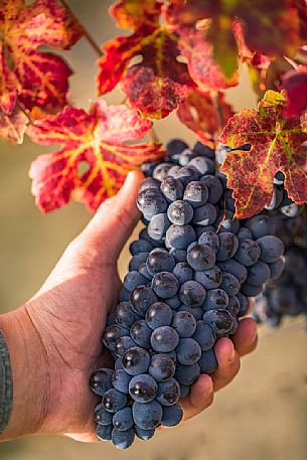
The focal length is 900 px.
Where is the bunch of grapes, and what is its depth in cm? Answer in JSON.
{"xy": [178, 293], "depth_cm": 51.5}
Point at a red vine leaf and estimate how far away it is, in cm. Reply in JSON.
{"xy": [88, 153], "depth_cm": 57.9}
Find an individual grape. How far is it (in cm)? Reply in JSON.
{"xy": [151, 202], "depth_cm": 53.1}
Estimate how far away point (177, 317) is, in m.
0.506
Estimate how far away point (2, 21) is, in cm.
52.2
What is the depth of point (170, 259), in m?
0.520
